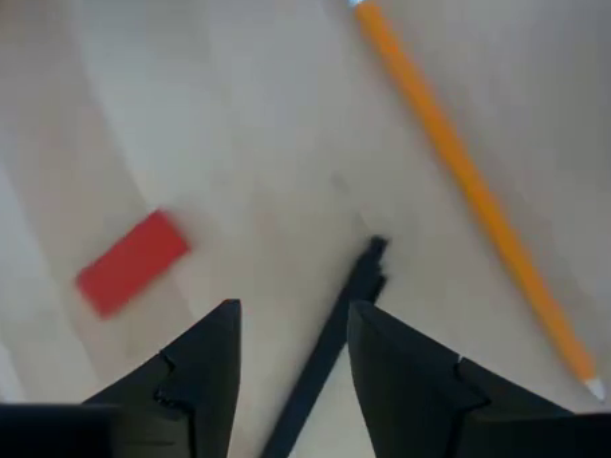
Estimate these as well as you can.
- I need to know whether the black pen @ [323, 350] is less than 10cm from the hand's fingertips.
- yes
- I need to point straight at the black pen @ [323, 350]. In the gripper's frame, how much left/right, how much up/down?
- 1.5cm right and 3.9cm down
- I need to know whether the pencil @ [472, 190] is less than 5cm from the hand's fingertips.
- no
